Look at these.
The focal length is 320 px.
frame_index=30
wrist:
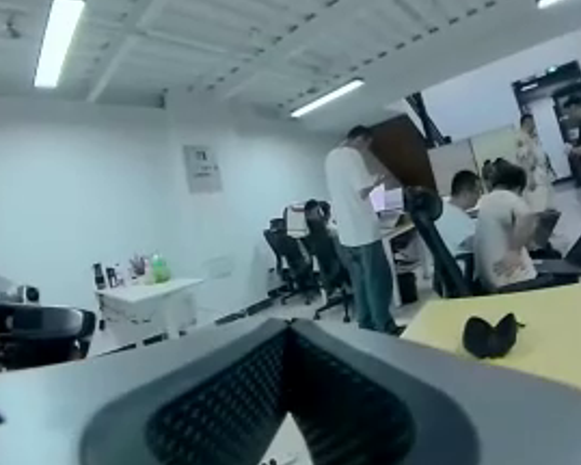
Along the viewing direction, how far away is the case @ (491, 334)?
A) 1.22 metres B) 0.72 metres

B) 0.72 metres

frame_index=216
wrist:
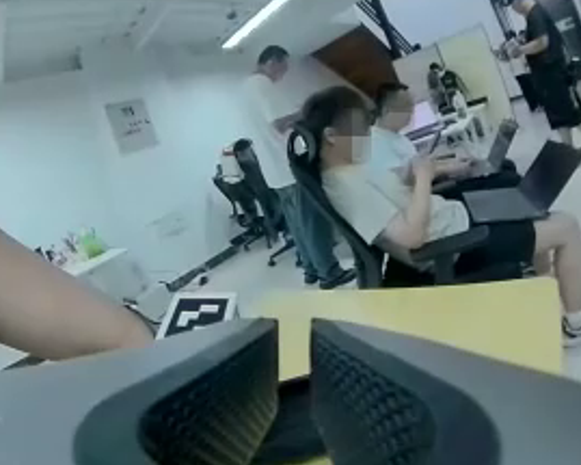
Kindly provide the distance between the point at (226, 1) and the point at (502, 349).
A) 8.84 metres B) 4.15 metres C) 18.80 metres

B) 4.15 metres

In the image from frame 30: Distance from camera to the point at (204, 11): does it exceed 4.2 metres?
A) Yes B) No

B) No

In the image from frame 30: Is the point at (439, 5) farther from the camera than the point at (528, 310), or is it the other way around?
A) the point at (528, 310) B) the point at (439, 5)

B) the point at (439, 5)

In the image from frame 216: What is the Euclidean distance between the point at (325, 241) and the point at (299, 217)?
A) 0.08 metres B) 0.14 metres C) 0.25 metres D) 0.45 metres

C) 0.25 metres

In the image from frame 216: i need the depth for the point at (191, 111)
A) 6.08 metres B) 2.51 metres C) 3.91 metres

C) 3.91 metres

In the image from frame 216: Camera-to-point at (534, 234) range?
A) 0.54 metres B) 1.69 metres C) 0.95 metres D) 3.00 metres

C) 0.95 metres

